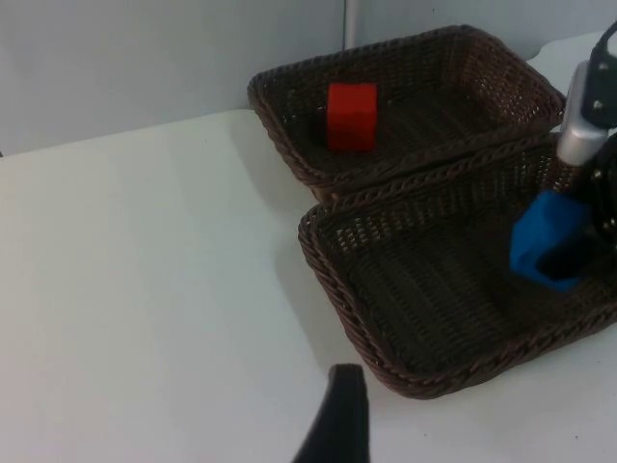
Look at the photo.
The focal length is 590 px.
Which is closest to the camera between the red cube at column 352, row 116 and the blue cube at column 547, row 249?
Comparing how far the red cube at column 352, row 116 and the blue cube at column 547, row 249 are from the camera, the nearer is the blue cube.
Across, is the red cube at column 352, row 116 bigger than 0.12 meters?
No
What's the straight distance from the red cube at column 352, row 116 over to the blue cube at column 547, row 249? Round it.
Straight-line distance, the red cube at column 352, row 116 to the blue cube at column 547, row 249: 0.23 meters.
